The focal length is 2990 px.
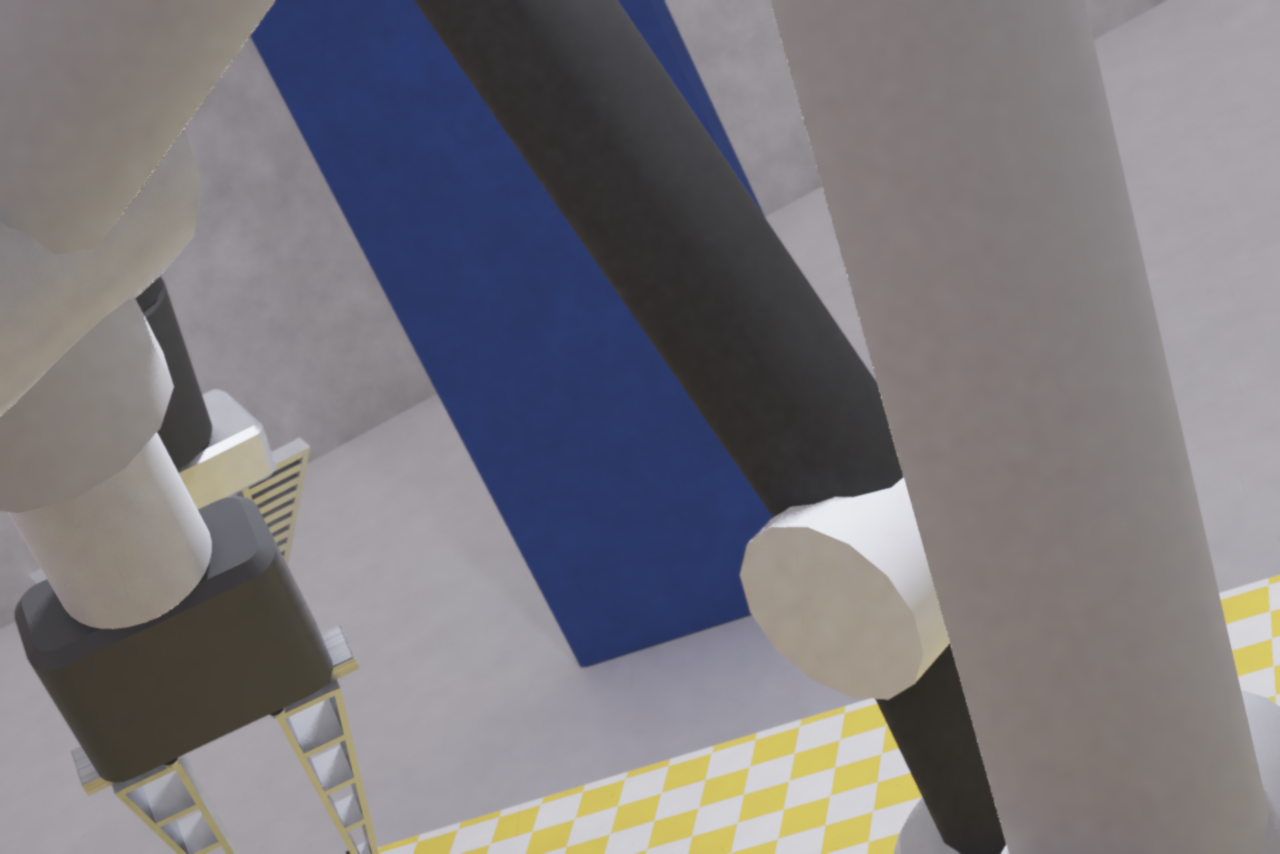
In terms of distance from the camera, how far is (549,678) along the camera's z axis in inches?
120.39

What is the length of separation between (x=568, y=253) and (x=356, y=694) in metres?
0.650

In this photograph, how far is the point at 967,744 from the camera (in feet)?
3.435

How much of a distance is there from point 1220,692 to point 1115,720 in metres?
0.032

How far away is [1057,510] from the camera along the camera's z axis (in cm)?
69.7

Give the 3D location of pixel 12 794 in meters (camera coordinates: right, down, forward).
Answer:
(-0.713, 0.417, 3.396)

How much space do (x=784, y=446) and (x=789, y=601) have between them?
5.8 centimetres

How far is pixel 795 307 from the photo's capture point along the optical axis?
1.008 meters

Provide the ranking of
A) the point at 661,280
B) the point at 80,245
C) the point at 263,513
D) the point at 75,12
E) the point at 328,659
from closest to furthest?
the point at 75,12 < the point at 80,245 < the point at 328,659 < the point at 661,280 < the point at 263,513

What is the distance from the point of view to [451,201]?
2.821 metres

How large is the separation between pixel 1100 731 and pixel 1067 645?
0.026 metres

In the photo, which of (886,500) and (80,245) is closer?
(80,245)

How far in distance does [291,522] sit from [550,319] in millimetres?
1513

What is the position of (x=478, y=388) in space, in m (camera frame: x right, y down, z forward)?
(-0.157, -0.037, 2.909)

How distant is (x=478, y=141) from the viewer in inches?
109.76

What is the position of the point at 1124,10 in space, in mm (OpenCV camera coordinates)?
(655, -563, 4043)

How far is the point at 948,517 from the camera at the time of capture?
710mm

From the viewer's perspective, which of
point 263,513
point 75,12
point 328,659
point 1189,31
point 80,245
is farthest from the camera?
point 1189,31

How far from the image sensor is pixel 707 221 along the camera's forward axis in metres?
0.995

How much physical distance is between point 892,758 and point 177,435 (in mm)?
333

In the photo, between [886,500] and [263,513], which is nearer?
[886,500]

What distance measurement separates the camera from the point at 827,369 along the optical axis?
3.316 feet
